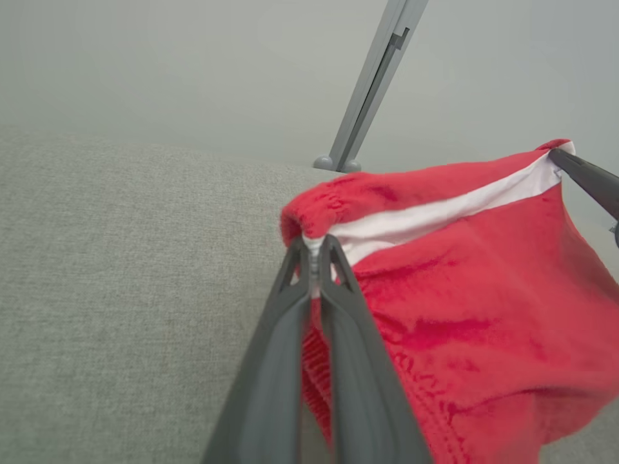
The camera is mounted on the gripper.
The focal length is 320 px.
1. Point (231,265) or point (363,137): which one is farther away from the camera?
point (363,137)
2. How far is it from point (106,318) over to point (231,265) in mm? Number only.
70
3. Distance from camera to point (548,44): does it exceed 300 mm? Answer yes or no.
Yes.
4. Let me know the depth of point (592,438). Report lengths in mm. Number only.
181
